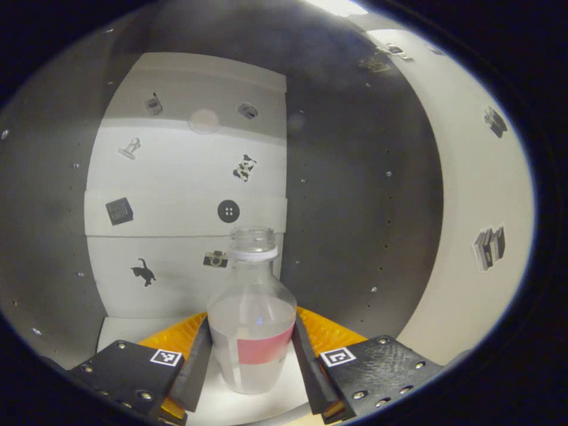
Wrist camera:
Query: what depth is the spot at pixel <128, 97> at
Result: about 18.5 centimetres
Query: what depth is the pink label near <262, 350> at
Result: about 8.8 centimetres
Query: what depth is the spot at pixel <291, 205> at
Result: about 36.7 centimetres
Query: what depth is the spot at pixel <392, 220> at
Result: about 20.3 centimetres
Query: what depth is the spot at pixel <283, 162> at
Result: about 37.6 centimetres
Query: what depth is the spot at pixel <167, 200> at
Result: about 24.7 centimetres
